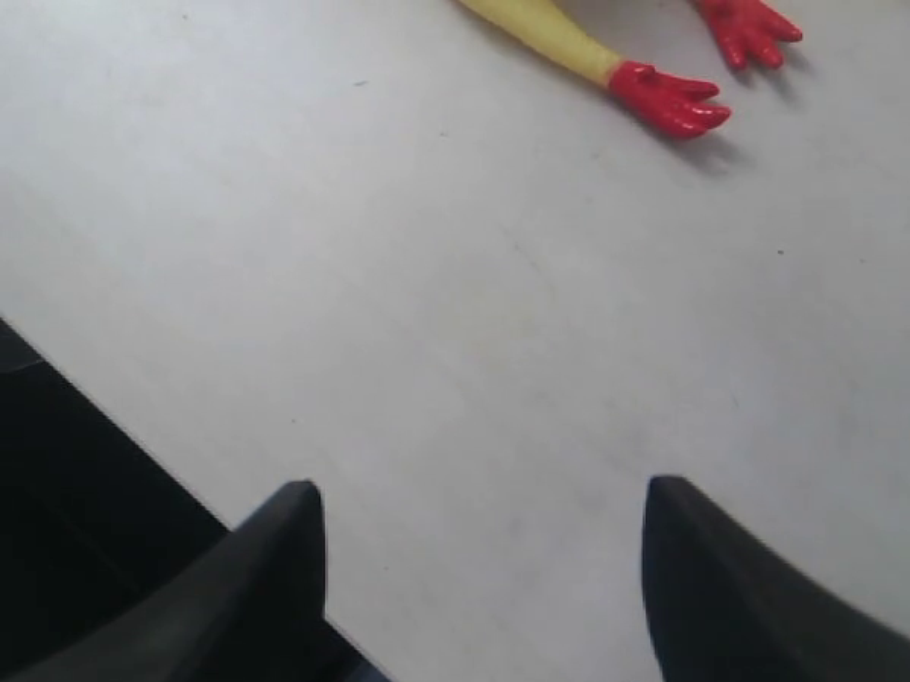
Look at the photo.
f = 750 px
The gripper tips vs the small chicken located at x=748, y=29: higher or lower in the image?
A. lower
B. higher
A
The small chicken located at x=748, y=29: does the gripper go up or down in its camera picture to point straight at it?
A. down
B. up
B
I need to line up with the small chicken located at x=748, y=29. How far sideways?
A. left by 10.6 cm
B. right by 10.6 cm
B
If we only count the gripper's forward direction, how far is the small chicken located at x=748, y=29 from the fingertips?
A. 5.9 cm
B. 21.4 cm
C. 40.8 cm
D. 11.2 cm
B
